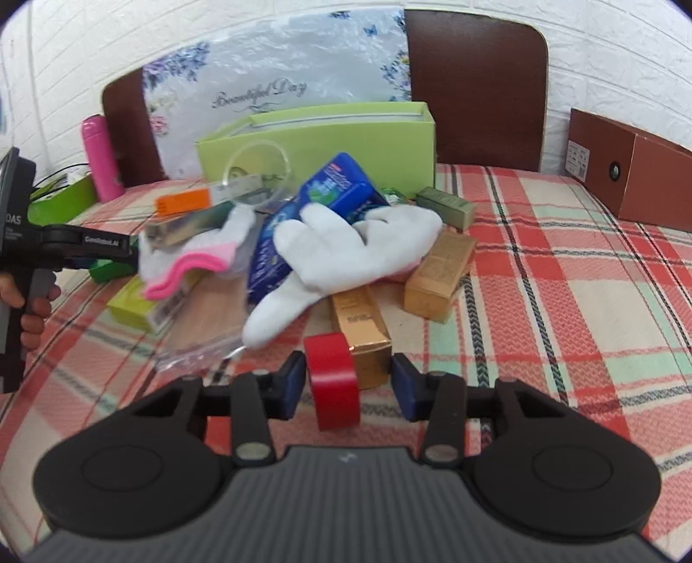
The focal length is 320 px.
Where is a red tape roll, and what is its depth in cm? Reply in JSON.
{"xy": [333, 381], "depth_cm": 11.3}
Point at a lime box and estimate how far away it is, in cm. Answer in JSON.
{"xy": [320, 139], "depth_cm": 31.3}
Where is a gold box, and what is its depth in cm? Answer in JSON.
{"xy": [363, 342], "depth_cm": 13.4}
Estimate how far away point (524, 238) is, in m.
0.273
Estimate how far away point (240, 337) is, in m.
0.192
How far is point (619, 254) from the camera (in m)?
0.239
